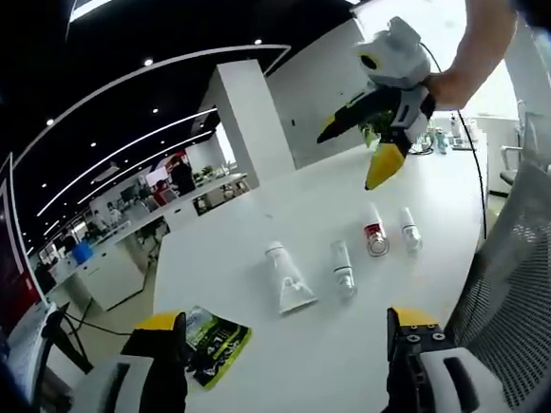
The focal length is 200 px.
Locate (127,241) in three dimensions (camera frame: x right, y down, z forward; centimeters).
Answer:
(-218.5, 47.0, 234.0)

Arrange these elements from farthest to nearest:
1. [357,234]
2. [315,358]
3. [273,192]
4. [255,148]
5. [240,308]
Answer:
[255,148], [273,192], [357,234], [240,308], [315,358]

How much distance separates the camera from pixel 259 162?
2.97 meters

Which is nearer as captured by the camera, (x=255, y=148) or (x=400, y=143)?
(x=400, y=143)

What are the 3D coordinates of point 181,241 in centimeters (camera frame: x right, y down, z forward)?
(-39.5, 14.2, 77.1)

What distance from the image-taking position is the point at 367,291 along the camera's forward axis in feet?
0.81

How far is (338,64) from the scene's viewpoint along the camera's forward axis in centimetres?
241.4

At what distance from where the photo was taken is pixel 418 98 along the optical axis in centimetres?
15.0

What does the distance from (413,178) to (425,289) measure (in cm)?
49.1

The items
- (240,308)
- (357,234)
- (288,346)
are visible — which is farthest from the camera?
(357,234)

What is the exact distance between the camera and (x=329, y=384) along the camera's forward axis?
0.460ft

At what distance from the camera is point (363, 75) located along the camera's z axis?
87.01 inches

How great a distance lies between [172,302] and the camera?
0.37 metres

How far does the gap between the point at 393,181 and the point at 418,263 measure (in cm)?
43.5

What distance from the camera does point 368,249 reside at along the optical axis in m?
0.34

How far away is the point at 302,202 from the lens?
700 millimetres

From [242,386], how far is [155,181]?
17.746ft

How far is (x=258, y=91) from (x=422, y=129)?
322.1 centimetres

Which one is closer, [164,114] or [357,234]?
[357,234]

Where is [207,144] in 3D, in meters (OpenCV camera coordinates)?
(-1.971, -1.806, 5.415)

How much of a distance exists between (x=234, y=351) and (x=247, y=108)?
3088 millimetres

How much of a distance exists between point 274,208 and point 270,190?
1.090 ft

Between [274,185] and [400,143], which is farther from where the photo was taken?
[274,185]
